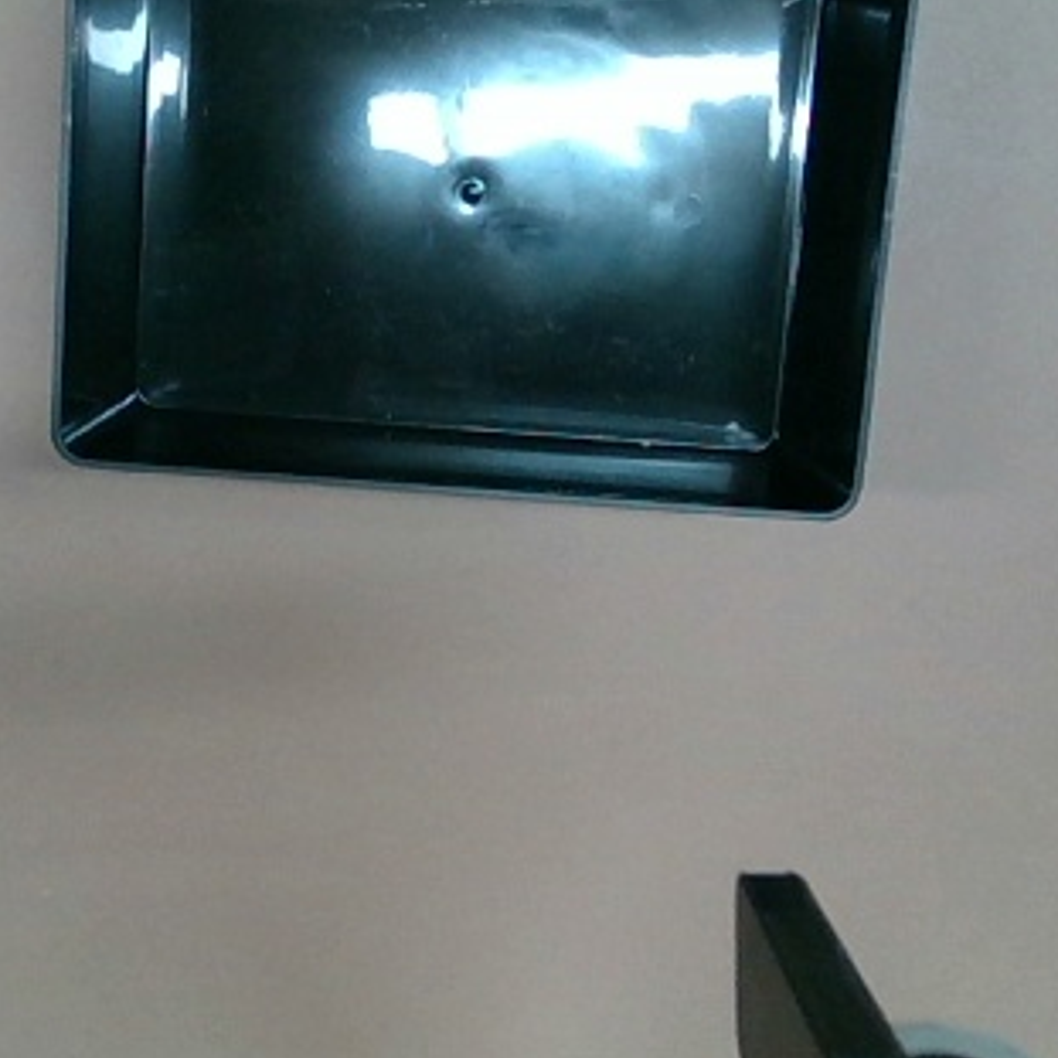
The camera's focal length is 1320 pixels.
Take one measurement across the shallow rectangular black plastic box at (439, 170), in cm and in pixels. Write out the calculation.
True size ~ 33.1 cm
Edges: (65, 144), (886, 203)
Size in the image = sqrt((886 - 65)**2 + (203 - 144)**2) = 823 px
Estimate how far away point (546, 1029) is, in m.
0.658
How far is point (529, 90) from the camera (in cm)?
59.3
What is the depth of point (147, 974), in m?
0.657
